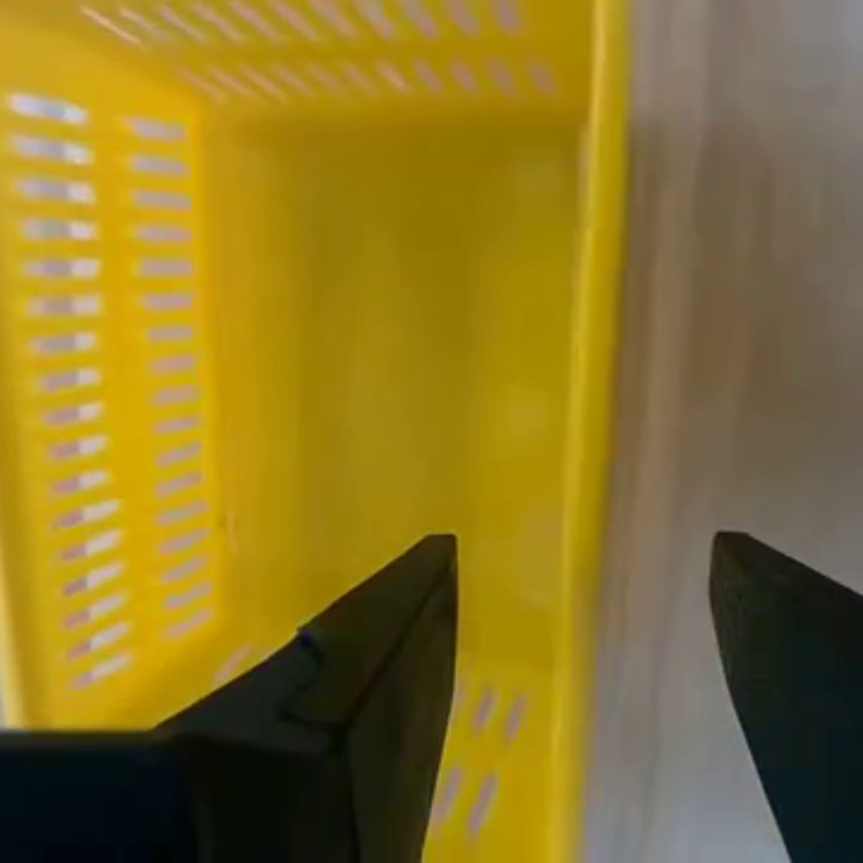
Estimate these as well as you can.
Prompt: How far are the gripper fingertips from the yellow basket near x=303, y=360? (in inches) Format: JSON
Response: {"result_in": 4.1}

